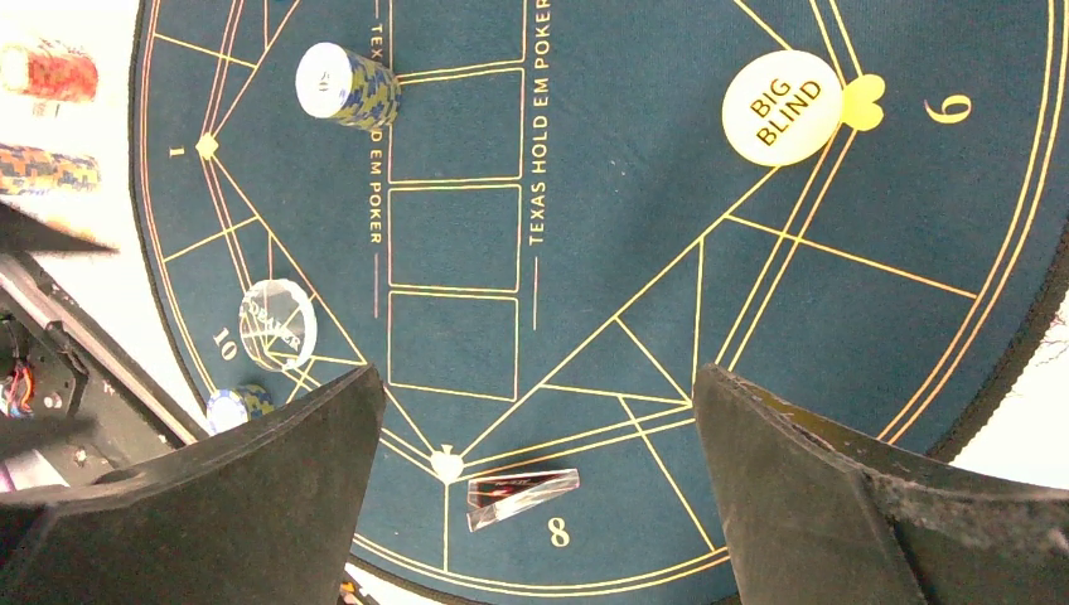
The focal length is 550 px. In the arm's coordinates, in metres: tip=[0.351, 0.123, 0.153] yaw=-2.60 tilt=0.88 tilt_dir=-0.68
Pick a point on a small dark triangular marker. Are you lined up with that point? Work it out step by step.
Small dark triangular marker: pixel (502, 494)
Spot straight below the gripper: (647, 325)
Gap right in the picture: about -0.071 m
Gap up in the picture: about -0.090 m
Picture right, in the arm's axes = (cos(yaw), sin(yaw)) = (cos(-2.60), sin(-2.60)) = (-0.857, -0.516)
Picture up, in the arm's axes = (-sin(yaw), cos(yaw)) = (0.516, -0.857)
Move = gap right * picture right + gap up * picture up = -0.071 * (-0.857, -0.516) + (-0.090) * (0.516, -0.857) = (0.014, 0.114) m
Target = tip + move = (0.351, 0.123) + (0.014, 0.114) = (0.365, 0.237) m
Length of the move = sqrt(0.014^2 + 0.114^2) = 0.115 m
Lined up (within 0.02 m)? 0.115 >= 0.02, so no
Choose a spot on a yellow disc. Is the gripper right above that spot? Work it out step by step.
Yellow disc: pixel (784, 91)
Spot straight below the gripper: (647, 325)
Gap right in the picture: about 0.063 m
Gap up in the picture: about 0.109 m
Picture right, in the arm's axes = (cos(yaw), sin(yaw)) = (cos(-2.60), sin(-2.60)) = (-0.857, -0.516)
Picture up, in the arm's axes = (-sin(yaw), cos(yaw)) = (0.516, -0.857)
Move = gap right * picture right + gap up * picture up = 0.063 * (-0.857, -0.516) + 0.109 * (0.516, -0.857) = (0.002, -0.126) m
Target = tip + move = (0.351, 0.123) + (0.002, -0.126) = (0.353, -0.003) m
Length of the move = sqrt(0.002^2 + (-0.126)^2) = 0.126 m
Lined up (within 0.02 m)? 0.126 >= 0.02, so no
